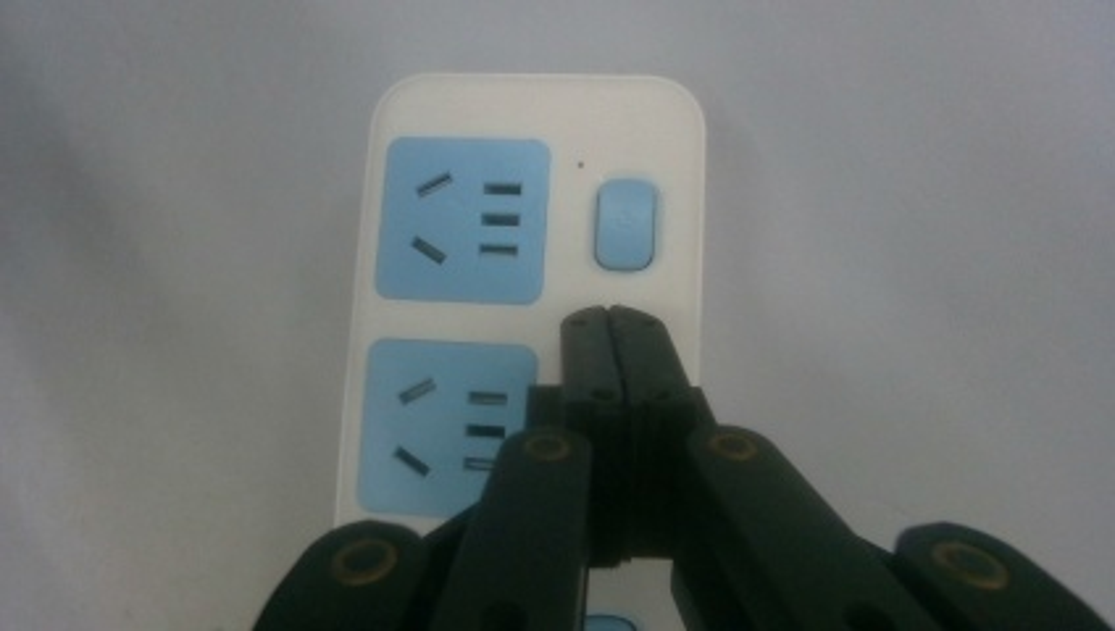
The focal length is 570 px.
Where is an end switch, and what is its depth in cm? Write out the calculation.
Position in the image: (627, 224)
Opposite edges: (625, 180), (625, 269)
Apparent size = 269 - 180 = 89 px
True size: about 1.8 cm
Distance = focal length * true size / apparent size = 570 * 1.8 / 89 = 11.5 cm
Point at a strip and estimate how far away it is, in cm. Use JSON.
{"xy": [527, 111], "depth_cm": 11.7}
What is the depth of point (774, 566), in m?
0.052
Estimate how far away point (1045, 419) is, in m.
0.130
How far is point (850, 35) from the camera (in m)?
0.142
